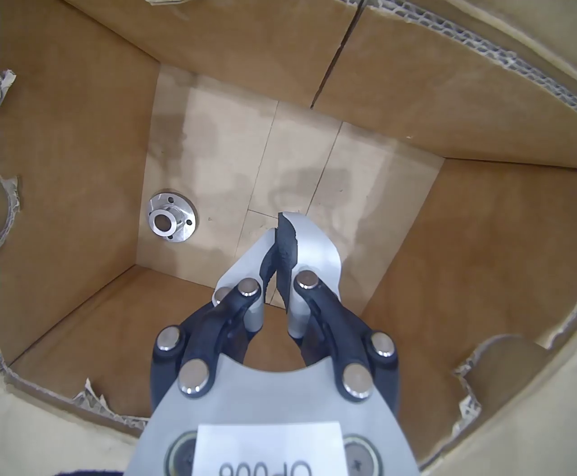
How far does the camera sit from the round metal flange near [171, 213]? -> 224mm
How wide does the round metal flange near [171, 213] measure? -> 49mm
